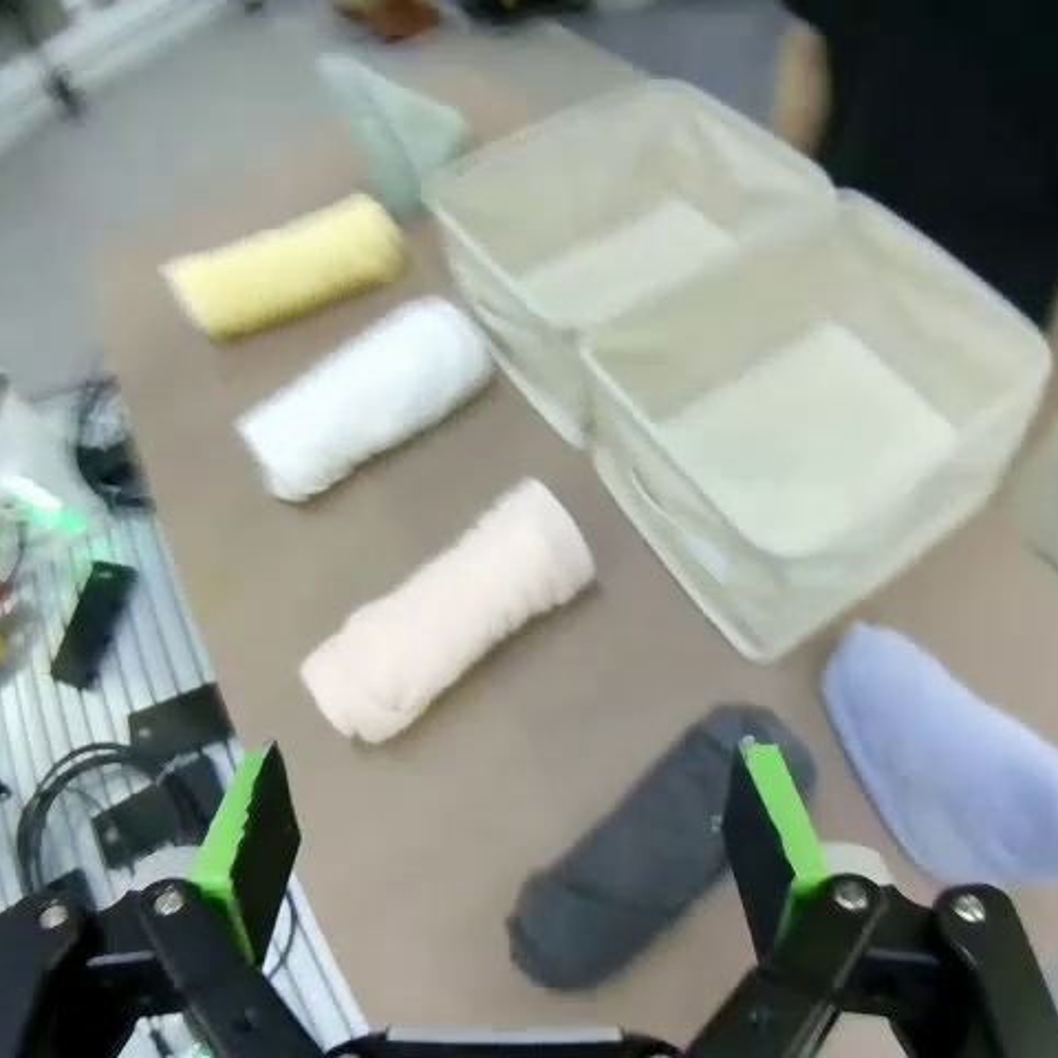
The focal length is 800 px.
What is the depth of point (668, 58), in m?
2.385
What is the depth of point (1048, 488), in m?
1.456
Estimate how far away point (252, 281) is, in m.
0.738
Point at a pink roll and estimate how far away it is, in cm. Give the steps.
Position in the image: (523, 560)
Endpoints: (323, 713), (572, 520)
Size in pixels = √((572 − 323)² + (713 − 520)²) = 315 px
Physical size ≈ 21.4 cm
Distance from the camera = focal length × physical size / size in pixels = 800 × 21.4 / 315 = 54.3 cm
